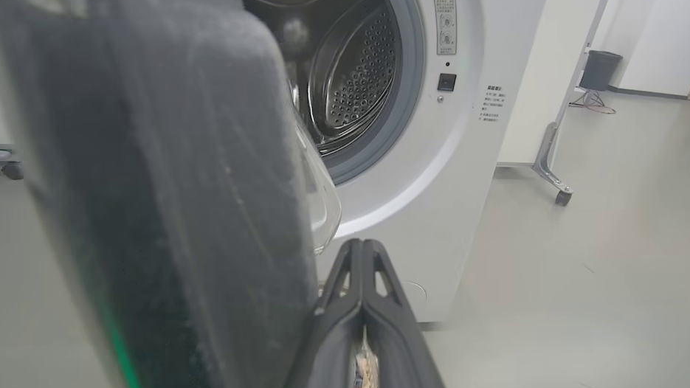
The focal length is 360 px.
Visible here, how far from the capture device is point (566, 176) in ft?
4.43

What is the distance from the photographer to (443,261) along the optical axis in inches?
23.35

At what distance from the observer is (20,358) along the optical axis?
546mm

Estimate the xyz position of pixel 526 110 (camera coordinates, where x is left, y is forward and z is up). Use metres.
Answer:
(-0.593, 1.186, 0.274)

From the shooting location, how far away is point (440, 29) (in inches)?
16.92

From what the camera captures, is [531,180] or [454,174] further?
[531,180]

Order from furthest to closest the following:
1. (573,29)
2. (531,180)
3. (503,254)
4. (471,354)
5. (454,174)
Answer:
(531,180)
(573,29)
(503,254)
(471,354)
(454,174)

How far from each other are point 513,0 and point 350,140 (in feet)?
0.82

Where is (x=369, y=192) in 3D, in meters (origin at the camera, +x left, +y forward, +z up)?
(-0.036, 0.533, 0.001)

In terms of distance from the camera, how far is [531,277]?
84.2 cm

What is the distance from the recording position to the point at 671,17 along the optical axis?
2646mm

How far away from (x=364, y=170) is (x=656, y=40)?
3.45 metres

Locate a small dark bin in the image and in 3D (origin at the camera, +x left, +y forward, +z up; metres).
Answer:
[600,69], at (-2.037, 2.856, 0.995)

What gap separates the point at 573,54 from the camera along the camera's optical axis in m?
1.10

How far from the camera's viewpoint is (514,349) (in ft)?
2.18

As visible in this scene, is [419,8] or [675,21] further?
[675,21]

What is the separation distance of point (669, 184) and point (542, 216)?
2.662 ft

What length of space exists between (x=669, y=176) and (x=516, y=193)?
86.5cm
